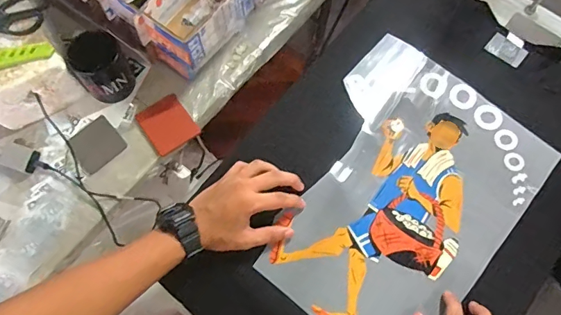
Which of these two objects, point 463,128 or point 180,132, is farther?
point 180,132

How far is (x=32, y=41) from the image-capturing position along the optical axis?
64.4 centimetres

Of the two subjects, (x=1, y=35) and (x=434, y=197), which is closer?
(x=434, y=197)

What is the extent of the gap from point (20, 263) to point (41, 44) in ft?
1.107

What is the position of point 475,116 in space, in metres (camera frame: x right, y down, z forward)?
(0.269, -0.056, 0.602)

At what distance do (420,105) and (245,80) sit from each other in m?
0.318

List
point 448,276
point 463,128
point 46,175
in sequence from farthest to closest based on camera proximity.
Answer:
point 46,175 → point 463,128 → point 448,276

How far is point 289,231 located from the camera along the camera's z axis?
53.0 centimetres

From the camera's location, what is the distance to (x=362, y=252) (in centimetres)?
53.8

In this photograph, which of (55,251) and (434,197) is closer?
(434,197)

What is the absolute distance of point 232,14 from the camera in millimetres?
665

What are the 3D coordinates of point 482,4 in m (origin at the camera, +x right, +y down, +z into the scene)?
(0.317, -0.241, 0.687)

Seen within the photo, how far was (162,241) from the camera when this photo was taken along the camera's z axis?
462mm

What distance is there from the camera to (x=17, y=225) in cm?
66.3

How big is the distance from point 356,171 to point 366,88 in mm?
124

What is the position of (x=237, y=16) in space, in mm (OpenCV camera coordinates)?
(-68, -224, 679)

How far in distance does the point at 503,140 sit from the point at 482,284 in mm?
198

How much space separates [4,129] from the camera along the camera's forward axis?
2.320ft

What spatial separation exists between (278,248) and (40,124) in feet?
1.561

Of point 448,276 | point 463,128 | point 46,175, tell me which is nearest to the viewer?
point 448,276

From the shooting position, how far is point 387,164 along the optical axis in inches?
22.61

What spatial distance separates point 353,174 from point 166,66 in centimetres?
40.7

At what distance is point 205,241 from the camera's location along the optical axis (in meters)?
0.494
